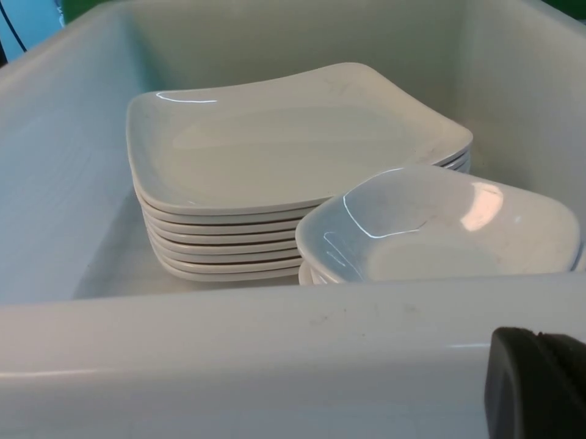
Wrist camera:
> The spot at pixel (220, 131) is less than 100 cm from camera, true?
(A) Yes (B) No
A
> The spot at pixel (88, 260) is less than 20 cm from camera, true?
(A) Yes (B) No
B
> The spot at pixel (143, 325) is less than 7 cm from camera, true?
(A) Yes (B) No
B
